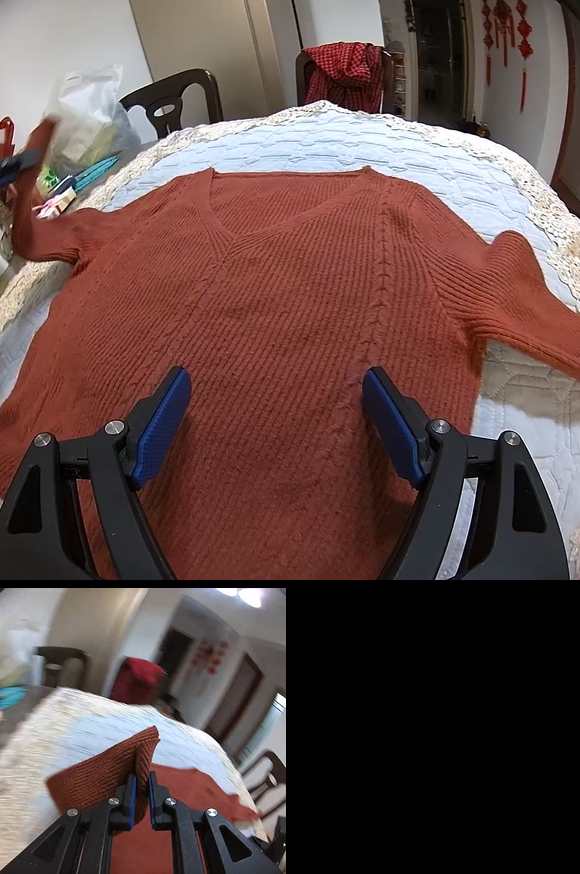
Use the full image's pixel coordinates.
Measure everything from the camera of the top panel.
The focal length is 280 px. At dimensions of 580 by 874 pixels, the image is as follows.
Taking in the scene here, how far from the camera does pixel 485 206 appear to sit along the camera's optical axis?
22.2 cm

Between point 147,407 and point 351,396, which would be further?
point 351,396

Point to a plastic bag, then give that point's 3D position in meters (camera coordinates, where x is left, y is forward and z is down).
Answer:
(84,120), at (0.594, 0.523, -0.515)

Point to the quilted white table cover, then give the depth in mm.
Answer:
(321,143), 348 mm

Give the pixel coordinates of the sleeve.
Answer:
[27, 214]

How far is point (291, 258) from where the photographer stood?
0.625ft

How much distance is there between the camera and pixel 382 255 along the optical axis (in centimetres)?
17.7

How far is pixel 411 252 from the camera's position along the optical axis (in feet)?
0.574

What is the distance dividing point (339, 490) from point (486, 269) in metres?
0.148

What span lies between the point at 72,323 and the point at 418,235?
0.910ft

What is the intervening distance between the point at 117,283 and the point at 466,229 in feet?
0.960

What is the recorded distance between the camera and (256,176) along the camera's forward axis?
287mm

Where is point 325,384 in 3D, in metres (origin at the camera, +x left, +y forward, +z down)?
(-0.017, 0.125, 0.045)

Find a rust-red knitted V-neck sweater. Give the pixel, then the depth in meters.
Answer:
(285, 285), 0.173 meters

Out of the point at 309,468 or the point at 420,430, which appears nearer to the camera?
the point at 420,430

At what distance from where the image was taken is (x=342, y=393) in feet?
0.396

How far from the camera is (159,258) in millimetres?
212

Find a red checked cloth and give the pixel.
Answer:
(344, 66)

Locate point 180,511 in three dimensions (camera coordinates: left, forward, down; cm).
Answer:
(4.8, 8.8, 10.1)

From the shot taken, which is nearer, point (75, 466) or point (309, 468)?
point (75, 466)

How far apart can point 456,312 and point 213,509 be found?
15.7 cm

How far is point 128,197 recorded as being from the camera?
0.331 metres
